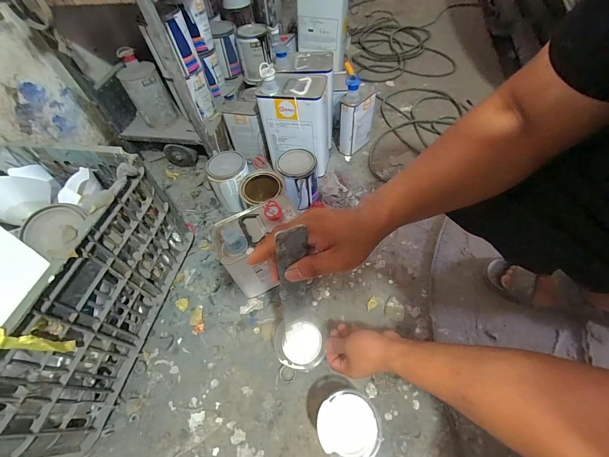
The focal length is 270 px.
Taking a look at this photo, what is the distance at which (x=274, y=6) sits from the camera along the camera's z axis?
3.653ft

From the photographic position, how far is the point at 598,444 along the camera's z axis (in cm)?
19.7

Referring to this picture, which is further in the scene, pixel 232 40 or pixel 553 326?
pixel 232 40

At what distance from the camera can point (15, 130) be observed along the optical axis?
62.6cm

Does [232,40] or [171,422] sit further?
[232,40]

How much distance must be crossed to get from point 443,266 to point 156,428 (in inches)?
26.19

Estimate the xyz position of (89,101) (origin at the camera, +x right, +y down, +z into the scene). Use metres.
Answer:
(-0.604, -0.356, 0.771)

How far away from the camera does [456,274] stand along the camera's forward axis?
619 millimetres

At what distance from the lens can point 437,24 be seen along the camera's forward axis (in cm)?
141.9

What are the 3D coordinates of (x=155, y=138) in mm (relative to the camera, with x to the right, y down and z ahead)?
(-441, -265, 810)

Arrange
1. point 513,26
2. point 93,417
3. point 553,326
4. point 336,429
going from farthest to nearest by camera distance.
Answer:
1. point 513,26
2. point 553,326
3. point 93,417
4. point 336,429

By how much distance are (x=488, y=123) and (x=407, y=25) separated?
148.5 centimetres

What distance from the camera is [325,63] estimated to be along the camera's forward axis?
71.8 centimetres

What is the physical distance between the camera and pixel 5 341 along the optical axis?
1.066ft

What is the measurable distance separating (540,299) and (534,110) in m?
0.437

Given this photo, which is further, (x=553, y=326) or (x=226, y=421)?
(x=553, y=326)

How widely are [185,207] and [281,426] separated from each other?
2.002 feet

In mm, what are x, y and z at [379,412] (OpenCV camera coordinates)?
(135, 328, 491)

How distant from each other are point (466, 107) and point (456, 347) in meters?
0.993

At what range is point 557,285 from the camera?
0.520m

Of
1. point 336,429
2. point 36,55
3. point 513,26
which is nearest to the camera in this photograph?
point 336,429

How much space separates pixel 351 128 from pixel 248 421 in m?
0.752

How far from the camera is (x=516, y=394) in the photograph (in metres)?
0.250
